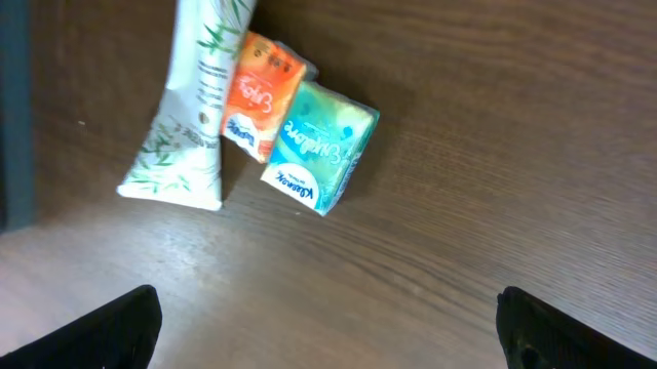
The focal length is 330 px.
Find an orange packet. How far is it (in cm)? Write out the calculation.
Location: (270, 72)
Edges: (236, 143), (280, 45)
Apparent size = sqrt((280 - 236)**2 + (143 - 45)**2) = 107 px
Actual size ~ 7.3 cm
Depth = focal length * actual size / apparent size = 330 * 7.3 / 107 = 22.5 cm
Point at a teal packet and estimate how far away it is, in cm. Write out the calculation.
Location: (330, 123)
Edges: (293, 197), (342, 95)
Apparent size = sqrt((342 - 293)**2 + (197 - 95)**2) = 113 px
Actual size ~ 7.4 cm
Depth = focal length * actual size / apparent size = 330 * 7.4 / 113 = 21.6 cm
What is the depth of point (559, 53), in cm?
17.9
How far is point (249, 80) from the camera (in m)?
0.221
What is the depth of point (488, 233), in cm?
21.1
